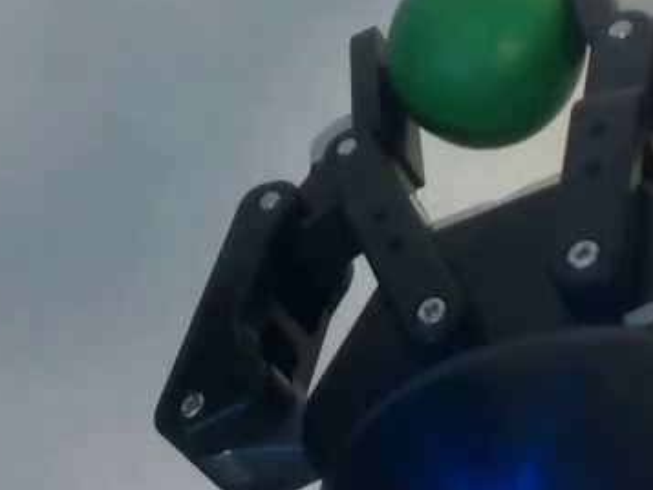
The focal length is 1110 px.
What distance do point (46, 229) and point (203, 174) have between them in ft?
0.208

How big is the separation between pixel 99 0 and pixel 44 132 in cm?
5.5

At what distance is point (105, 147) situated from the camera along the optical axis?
1.201 feet

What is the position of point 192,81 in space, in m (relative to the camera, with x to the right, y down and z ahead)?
(-0.042, -0.051, 0.347)

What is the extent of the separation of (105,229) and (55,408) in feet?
0.334

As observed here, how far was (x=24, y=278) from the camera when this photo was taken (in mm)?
408

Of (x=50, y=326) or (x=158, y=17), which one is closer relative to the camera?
(x=158, y=17)

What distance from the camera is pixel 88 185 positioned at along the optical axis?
1.239 feet

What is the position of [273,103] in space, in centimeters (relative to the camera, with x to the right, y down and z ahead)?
(-1.7, -4.5, 35.0)

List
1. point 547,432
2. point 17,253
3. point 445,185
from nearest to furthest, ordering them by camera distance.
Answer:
point 547,432 → point 445,185 → point 17,253

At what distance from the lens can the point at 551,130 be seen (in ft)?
1.145

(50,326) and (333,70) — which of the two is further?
(50,326)

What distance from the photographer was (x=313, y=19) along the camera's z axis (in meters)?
0.329

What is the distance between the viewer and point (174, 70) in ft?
1.130

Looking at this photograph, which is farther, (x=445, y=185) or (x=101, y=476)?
(x=101, y=476)

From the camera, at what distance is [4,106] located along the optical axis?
358 millimetres

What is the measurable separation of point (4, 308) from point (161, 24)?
0.466ft

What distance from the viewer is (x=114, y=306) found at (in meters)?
0.415

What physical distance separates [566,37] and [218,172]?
19.3cm

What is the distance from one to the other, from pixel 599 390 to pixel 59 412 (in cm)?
37.2

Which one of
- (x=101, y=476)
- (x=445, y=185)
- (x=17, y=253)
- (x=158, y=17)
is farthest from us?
(x=101, y=476)

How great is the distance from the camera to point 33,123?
362 mm

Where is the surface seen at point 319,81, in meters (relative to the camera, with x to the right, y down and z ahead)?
(-0.002, -0.051, 0.343)
